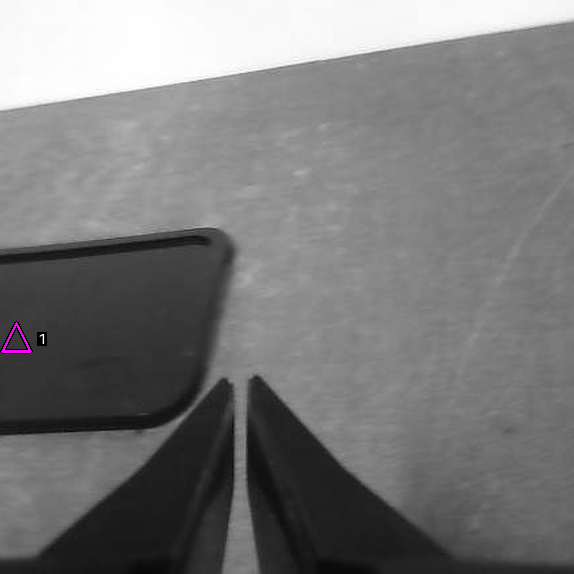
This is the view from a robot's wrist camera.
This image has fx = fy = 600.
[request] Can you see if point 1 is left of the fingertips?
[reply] Yep
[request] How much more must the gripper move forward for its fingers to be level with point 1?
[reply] Roughly 20.7 centimetres ahead of the tips.
